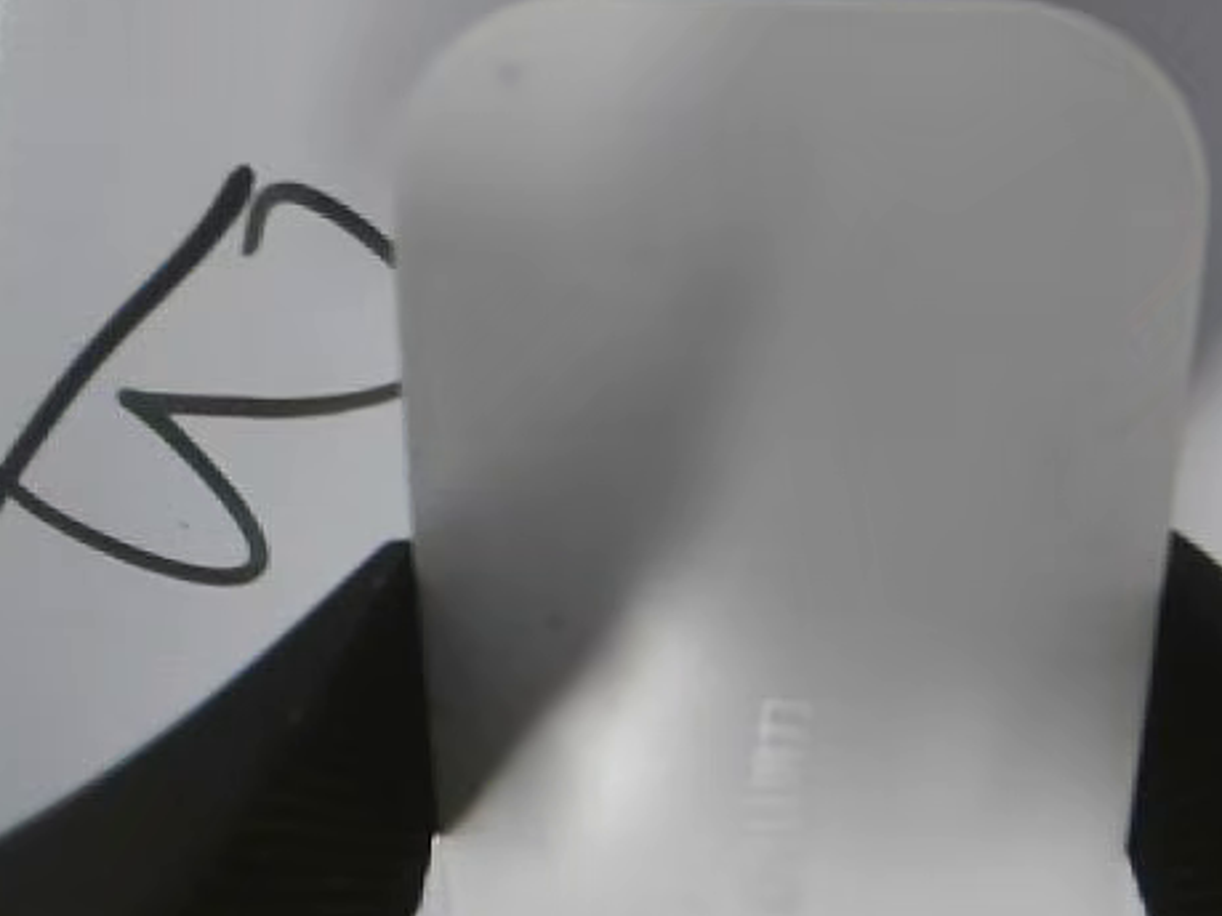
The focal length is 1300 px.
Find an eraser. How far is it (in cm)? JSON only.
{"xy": [800, 398], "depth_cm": 10.3}
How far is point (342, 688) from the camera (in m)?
0.091
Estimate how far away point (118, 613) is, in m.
0.193
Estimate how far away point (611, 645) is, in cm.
10.8
